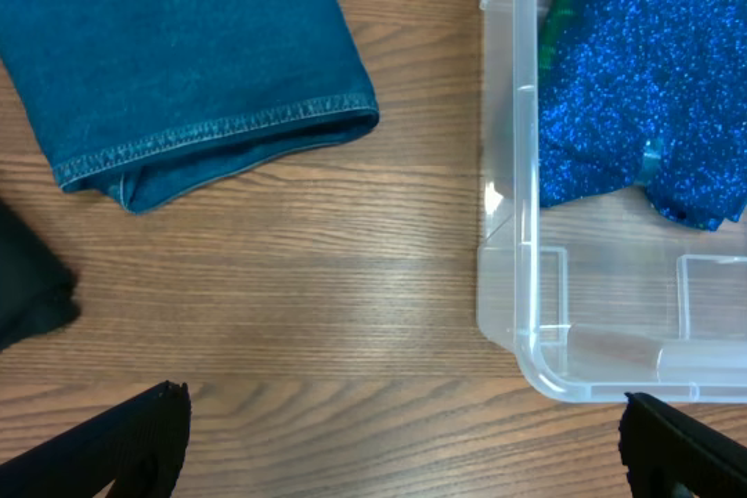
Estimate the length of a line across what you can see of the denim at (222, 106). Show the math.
True span ≈ 22.0 cm
Endpoints: (25, 106), (376, 106)
Span in the image = 376 - 25 = 351 px
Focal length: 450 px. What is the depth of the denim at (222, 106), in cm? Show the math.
Depth = focal length * true span / span in the image = 450 * 22.0 / 351 = 28.2 cm
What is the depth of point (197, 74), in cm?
28.7
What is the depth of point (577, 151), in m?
0.329
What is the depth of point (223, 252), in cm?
32.7
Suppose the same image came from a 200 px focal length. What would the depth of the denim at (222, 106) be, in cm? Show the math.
Depth = focal length * true span / span in the image = 200 * 22.0 / 351 = 12.5 cm
